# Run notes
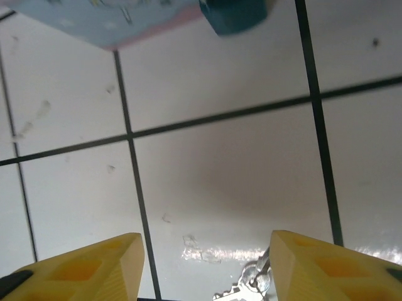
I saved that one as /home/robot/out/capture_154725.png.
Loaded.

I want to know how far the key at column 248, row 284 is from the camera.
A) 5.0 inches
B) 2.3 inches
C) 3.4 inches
A) 5.0 inches
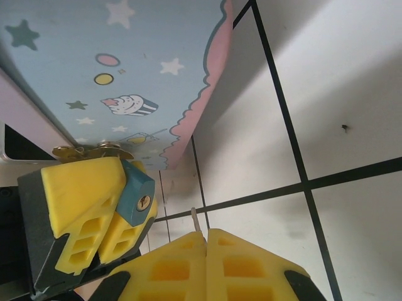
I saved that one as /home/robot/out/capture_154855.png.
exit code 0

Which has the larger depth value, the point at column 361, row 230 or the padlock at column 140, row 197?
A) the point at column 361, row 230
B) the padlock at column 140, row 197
B) the padlock at column 140, row 197
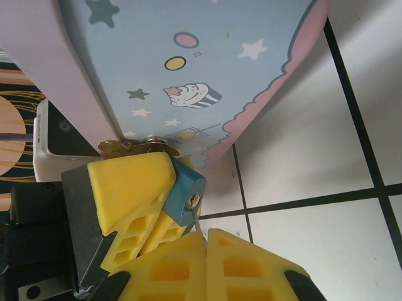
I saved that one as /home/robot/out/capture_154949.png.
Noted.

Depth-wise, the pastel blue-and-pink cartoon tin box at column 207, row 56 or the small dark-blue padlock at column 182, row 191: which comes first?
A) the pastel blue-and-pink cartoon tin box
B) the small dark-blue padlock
A) the pastel blue-and-pink cartoon tin box
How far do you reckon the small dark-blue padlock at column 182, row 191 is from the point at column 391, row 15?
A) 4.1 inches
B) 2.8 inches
A) 4.1 inches
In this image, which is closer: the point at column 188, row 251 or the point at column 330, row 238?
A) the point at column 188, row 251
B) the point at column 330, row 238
A) the point at column 188, row 251
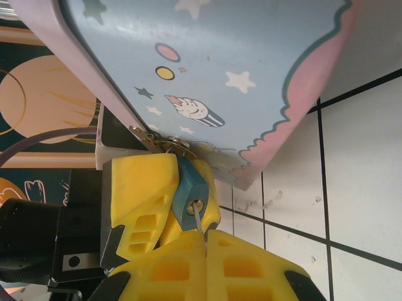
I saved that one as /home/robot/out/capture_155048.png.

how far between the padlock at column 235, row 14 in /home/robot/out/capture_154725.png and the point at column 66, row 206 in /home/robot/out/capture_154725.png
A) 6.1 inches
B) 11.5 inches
A) 6.1 inches
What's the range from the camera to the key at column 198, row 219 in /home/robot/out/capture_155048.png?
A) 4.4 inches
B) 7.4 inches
A) 4.4 inches
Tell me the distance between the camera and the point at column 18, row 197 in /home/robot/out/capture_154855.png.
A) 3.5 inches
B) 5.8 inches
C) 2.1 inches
B) 5.8 inches
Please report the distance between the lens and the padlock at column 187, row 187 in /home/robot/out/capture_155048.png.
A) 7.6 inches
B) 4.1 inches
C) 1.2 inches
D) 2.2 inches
B) 4.1 inches
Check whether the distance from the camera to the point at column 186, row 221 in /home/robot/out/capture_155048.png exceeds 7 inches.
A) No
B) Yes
A) No
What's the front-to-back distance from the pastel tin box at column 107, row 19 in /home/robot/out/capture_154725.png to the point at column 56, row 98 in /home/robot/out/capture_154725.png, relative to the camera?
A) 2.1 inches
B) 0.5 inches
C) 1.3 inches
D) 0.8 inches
A) 2.1 inches
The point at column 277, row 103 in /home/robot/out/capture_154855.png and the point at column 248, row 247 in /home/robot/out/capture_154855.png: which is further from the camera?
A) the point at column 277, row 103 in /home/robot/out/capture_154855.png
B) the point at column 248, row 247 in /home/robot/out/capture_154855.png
A) the point at column 277, row 103 in /home/robot/out/capture_154855.png
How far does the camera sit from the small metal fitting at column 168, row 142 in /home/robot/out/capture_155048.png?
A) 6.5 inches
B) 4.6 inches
B) 4.6 inches
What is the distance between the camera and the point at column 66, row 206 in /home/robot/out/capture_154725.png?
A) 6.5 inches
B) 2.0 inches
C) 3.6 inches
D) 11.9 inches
A) 6.5 inches
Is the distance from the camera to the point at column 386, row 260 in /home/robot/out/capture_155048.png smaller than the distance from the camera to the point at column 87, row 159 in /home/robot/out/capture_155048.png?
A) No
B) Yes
B) Yes
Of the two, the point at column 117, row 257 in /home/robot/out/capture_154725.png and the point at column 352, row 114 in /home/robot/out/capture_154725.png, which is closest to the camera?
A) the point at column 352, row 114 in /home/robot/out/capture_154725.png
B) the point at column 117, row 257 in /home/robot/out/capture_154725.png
B) the point at column 117, row 257 in /home/robot/out/capture_154725.png
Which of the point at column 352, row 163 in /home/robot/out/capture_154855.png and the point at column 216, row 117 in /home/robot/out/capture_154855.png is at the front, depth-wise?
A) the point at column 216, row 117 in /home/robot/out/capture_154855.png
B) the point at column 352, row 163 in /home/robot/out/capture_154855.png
B) the point at column 352, row 163 in /home/robot/out/capture_154855.png
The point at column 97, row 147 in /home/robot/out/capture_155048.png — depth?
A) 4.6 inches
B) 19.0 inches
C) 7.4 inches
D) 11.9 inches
C) 7.4 inches
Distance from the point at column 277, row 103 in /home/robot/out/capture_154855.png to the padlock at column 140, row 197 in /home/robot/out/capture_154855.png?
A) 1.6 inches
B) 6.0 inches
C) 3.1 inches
C) 3.1 inches
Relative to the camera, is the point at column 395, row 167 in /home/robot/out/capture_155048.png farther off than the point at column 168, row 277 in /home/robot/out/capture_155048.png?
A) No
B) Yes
B) Yes
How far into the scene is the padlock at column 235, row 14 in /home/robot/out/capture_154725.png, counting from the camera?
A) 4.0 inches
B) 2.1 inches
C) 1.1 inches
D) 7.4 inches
A) 4.0 inches
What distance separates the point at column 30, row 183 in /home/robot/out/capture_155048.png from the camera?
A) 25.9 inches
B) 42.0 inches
A) 25.9 inches
